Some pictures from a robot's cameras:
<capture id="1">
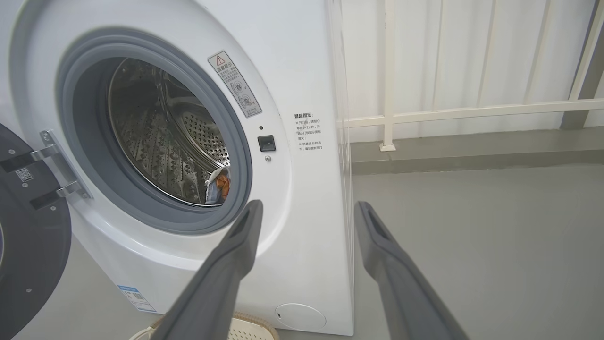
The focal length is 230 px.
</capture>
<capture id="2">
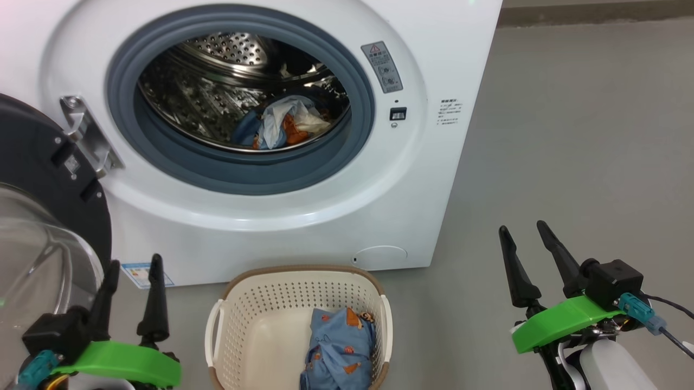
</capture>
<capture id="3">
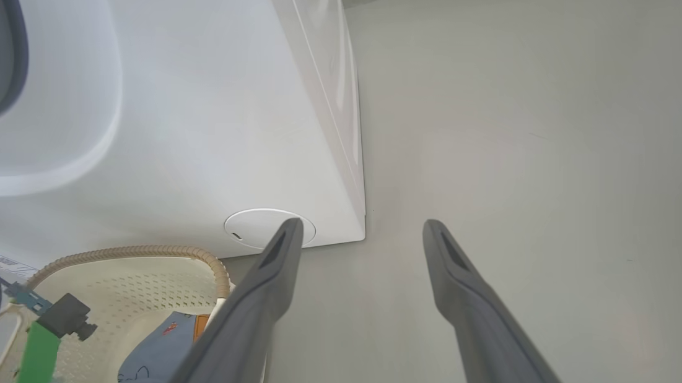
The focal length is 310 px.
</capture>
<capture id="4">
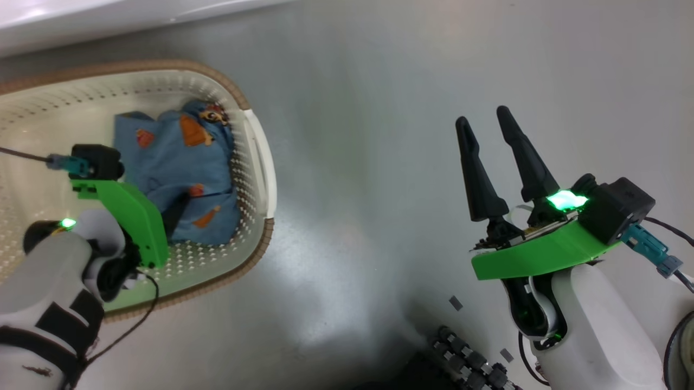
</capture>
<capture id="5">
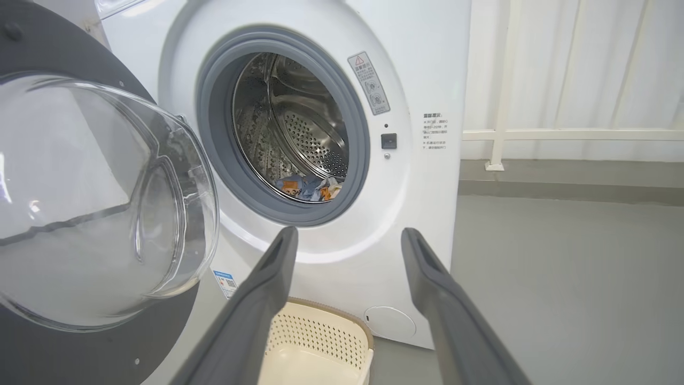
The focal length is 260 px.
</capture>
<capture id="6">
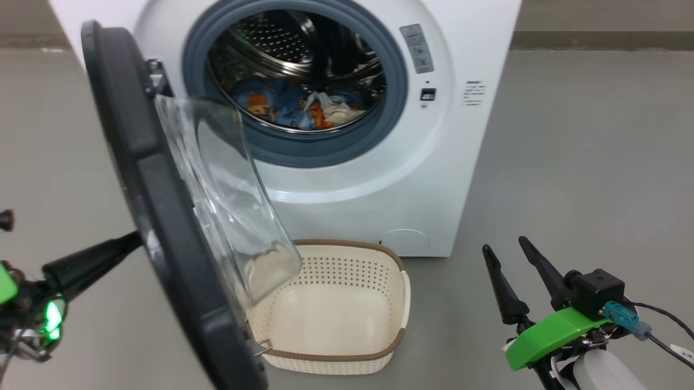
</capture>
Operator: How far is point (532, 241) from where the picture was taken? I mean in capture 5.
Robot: 77.9cm
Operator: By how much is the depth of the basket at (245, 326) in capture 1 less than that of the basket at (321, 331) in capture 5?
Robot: 10.4cm
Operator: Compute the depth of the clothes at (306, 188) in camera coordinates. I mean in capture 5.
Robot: 65.6cm
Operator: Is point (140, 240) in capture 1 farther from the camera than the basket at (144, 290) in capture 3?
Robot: yes
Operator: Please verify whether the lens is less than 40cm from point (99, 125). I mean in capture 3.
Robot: yes
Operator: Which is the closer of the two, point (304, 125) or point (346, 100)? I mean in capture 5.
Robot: point (346, 100)
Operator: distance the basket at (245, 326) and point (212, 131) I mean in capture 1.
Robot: 49.2cm
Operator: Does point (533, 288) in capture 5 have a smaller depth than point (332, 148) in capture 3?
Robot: no
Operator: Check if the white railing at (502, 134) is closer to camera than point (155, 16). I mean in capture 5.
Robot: no
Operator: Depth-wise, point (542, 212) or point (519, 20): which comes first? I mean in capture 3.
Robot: point (542, 212)
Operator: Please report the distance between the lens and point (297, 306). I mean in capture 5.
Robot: 52.4cm
